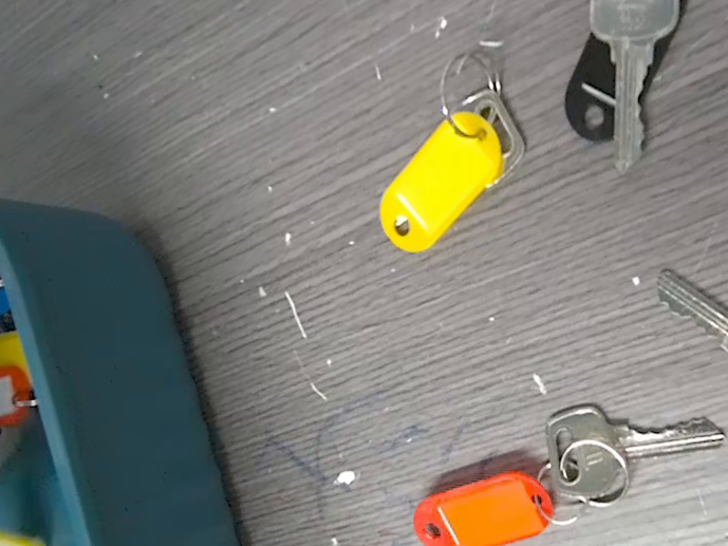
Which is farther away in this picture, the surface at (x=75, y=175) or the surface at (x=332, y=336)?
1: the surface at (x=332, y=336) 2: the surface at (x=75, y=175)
2
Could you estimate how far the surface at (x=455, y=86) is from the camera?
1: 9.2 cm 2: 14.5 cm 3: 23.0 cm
3
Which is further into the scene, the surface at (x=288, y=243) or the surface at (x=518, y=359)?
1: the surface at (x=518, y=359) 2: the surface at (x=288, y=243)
2
